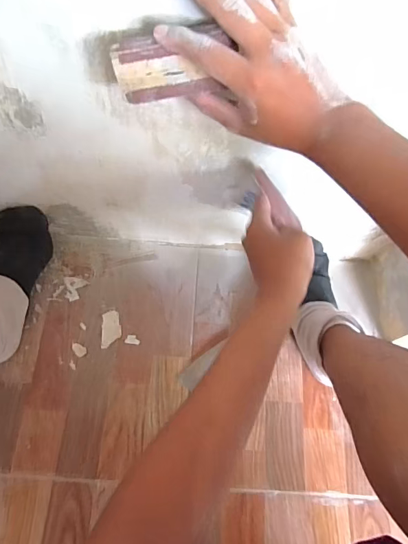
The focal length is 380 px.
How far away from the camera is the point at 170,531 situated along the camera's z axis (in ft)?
0.85

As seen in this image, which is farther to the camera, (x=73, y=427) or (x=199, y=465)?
(x=73, y=427)

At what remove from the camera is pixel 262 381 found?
1.115 ft

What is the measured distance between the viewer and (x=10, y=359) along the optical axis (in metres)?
0.57

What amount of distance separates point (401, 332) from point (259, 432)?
0.26 m

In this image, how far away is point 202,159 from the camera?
0.45 m

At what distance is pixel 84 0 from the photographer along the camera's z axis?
295 mm

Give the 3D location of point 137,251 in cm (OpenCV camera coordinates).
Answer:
(-11.4, -3.5, 65.5)

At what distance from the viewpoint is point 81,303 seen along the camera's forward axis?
614 mm

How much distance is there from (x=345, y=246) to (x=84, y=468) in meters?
0.53

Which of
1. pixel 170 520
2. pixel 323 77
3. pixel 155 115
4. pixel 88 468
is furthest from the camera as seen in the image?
pixel 88 468

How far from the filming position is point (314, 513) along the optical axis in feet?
1.73

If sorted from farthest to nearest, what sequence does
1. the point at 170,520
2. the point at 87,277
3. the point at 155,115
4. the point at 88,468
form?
the point at 87,277 → the point at 88,468 → the point at 155,115 → the point at 170,520

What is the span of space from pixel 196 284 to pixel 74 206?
227mm

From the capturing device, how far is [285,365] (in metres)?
0.59

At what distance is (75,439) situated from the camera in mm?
543

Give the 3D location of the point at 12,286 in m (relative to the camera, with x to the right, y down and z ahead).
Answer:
(-0.267, 0.020, 0.536)

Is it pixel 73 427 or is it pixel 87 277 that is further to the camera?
pixel 87 277

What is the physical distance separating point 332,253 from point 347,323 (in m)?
0.19

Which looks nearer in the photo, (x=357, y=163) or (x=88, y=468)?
(x=357, y=163)

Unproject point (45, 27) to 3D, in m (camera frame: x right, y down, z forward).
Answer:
(-0.129, -0.200, 0.314)

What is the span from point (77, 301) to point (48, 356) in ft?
0.31

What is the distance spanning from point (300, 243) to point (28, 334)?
1.439ft
